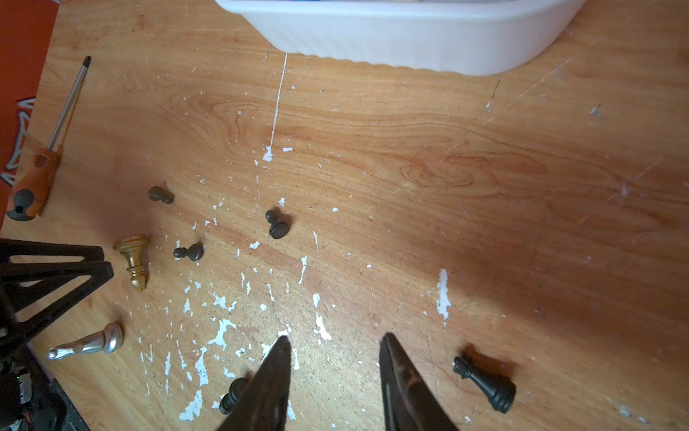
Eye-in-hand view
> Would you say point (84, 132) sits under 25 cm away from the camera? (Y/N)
N.
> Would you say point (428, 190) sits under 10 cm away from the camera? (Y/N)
N.
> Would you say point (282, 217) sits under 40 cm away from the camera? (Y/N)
Y.
